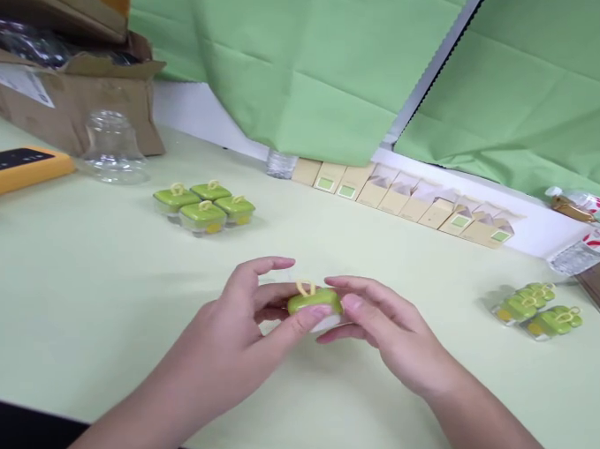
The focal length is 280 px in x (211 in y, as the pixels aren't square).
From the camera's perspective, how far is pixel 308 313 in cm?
20.5

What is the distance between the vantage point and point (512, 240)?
583 mm

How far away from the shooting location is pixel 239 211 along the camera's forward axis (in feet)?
1.408

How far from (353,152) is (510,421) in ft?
1.775

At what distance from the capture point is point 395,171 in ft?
1.938

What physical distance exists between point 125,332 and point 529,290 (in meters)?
0.545

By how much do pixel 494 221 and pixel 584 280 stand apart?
286 mm

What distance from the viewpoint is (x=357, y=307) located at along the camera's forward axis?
20.5cm

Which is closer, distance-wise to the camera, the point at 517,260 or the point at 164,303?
the point at 164,303

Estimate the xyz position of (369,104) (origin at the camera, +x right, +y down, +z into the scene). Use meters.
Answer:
(0.123, -0.276, 0.493)

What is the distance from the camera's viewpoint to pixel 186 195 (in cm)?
41.9

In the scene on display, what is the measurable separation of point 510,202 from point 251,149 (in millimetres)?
614

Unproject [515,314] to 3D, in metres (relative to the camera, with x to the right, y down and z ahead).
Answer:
(0.315, 0.176, 0.339)

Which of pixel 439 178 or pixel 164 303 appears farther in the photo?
pixel 439 178

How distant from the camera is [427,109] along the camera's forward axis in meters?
0.601

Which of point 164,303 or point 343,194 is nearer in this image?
point 164,303

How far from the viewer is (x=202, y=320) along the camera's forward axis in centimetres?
20.1

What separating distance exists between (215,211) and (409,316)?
297mm

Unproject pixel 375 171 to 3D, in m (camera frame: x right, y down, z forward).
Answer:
(0.168, -0.156, 0.604)

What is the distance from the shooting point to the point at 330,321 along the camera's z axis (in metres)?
0.226

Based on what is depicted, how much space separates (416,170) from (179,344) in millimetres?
558
